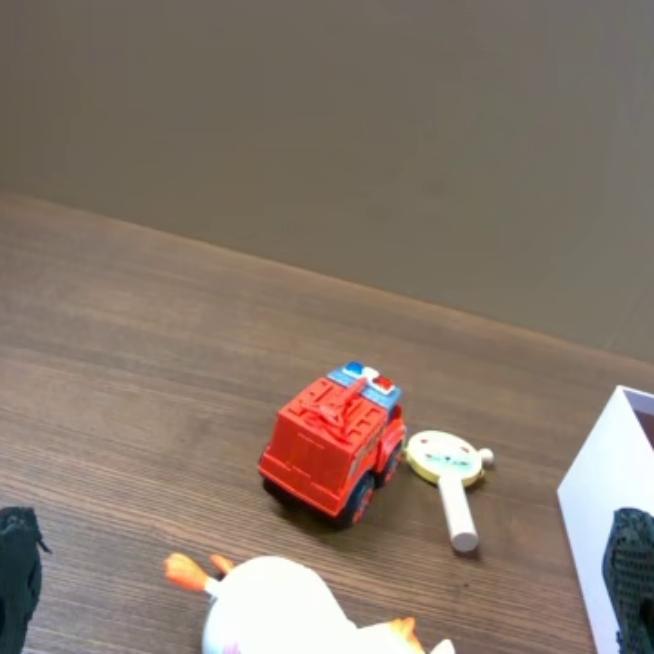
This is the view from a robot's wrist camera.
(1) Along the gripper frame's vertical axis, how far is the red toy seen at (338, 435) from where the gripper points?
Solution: You'd move 4.2 in down.
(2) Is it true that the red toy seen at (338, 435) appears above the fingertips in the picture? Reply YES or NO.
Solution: YES.
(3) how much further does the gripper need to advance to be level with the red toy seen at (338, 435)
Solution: Still 6.8 in.
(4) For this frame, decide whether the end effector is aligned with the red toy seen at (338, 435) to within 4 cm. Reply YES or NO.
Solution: NO
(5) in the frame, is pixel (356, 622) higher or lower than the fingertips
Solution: Pixel (356, 622) is lower in the frame.
